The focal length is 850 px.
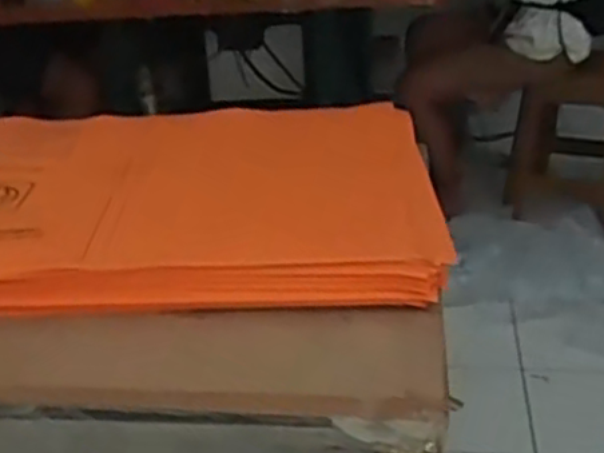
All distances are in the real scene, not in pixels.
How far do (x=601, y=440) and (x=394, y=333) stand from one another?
143.3cm

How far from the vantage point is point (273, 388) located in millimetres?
540

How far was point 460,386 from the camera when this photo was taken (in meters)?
2.173

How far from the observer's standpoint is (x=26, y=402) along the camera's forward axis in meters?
0.543

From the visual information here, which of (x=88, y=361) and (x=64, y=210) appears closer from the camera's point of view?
(x=88, y=361)

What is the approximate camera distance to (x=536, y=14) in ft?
8.277

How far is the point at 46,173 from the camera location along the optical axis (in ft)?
2.573

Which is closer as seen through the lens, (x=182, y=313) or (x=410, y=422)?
(x=410, y=422)

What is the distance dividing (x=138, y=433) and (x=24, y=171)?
37.4 cm

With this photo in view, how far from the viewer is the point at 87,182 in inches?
30.83

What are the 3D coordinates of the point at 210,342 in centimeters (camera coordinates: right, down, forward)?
(-6.2, 7.9, 57.2)

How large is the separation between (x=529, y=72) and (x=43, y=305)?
88.99 inches

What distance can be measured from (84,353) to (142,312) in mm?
58

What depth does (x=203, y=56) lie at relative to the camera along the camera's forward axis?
2822 millimetres

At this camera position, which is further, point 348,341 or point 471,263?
point 471,263

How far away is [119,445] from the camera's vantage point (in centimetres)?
49.8

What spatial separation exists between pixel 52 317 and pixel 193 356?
0.414ft

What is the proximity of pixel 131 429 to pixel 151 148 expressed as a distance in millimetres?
373

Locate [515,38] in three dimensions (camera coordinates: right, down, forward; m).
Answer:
(0.614, -0.545, 2.575)

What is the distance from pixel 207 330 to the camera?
590mm

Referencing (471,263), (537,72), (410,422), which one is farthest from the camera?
(537,72)

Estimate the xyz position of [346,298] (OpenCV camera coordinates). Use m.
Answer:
(0.032, 0.052, 0.616)

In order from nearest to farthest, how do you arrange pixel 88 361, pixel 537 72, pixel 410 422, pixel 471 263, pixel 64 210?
pixel 410 422, pixel 88 361, pixel 64 210, pixel 471 263, pixel 537 72
